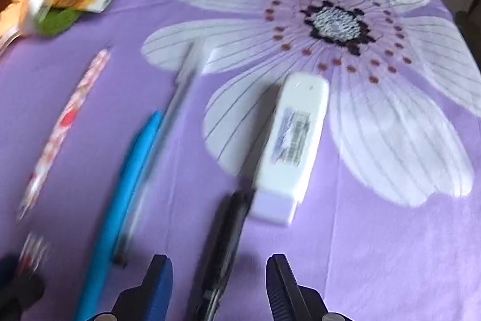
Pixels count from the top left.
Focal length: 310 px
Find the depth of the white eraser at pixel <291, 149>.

13.6 centimetres from the camera.

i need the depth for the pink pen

17.7 centimetres from the camera.

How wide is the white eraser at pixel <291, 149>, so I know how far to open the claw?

2.3 centimetres, roughly.

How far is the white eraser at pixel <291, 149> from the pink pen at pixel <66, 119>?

roughly 13.9 centimetres

